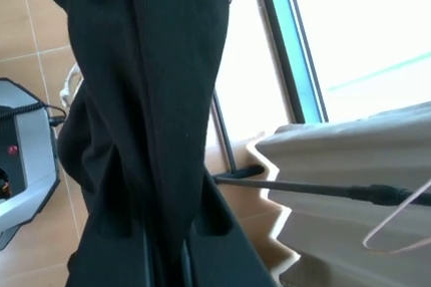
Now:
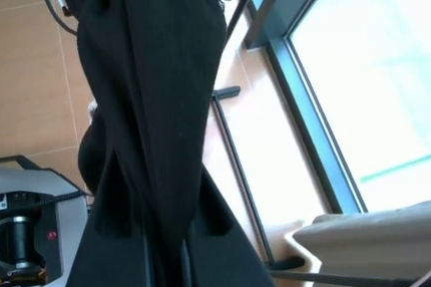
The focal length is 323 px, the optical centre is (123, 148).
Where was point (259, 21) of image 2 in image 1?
out of view
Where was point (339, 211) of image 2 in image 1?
[302, 120]
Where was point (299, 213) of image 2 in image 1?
[263, 124]
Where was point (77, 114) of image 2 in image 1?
[35, 19]
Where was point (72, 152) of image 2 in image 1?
[31, 60]
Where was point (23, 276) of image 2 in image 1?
out of view
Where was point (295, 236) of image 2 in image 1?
[257, 146]
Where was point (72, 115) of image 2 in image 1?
[29, 19]
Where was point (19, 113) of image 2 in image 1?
out of view
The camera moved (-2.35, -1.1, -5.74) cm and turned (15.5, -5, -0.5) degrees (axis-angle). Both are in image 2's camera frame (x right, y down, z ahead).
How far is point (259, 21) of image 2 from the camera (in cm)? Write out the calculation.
Match in image 1: out of view, so can't triangulate
Depth ≈ 143.3 cm
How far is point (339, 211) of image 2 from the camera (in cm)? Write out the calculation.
Match in image 1: (302, 120)
Lens distortion: small
Corrected for the turn = (302, 120) rotated by (-15.5, 5, 0.5) degrees = (344, 211)
Shift in x = 344 − 339 = 5 px, too small to triangulate
Depth ≈ 124.2 cm
